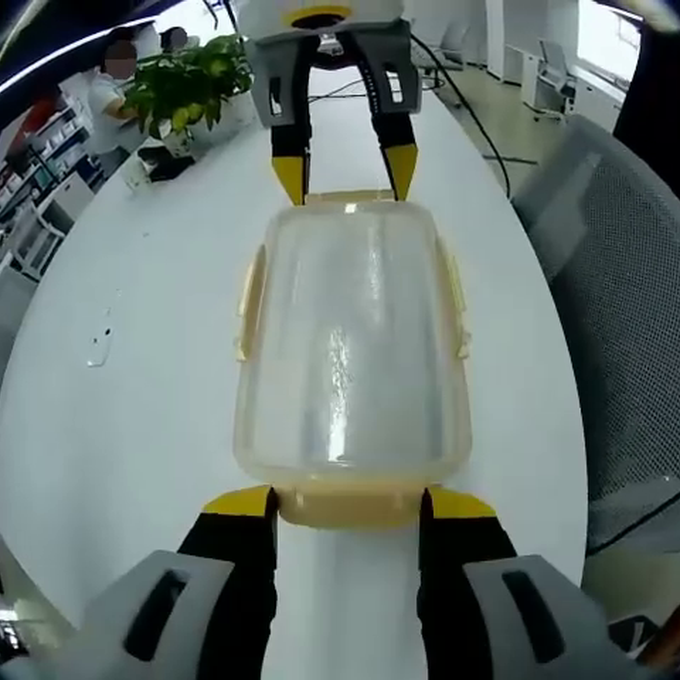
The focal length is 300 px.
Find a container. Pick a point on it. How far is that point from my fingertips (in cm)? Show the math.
Where the fingertips would meet: at (343, 466), depth ≈ 12.4 cm
Container: at (352, 407), depth ≈ 13.3 cm
Ahead = object depth - fingertip depth = 13.3 - 12.4 = 0.9 cm
Right of the fingertips ≈ 0.4 cm
Down from the fingertips ≈ -2.5 cm
Straight-line distance = √(ahead² + right² + down²) = √(0.9² + 0.4² + (-2.5)²) = 2.7 cm
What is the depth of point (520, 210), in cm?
33.1
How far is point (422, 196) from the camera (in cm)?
35.2
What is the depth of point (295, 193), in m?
0.173
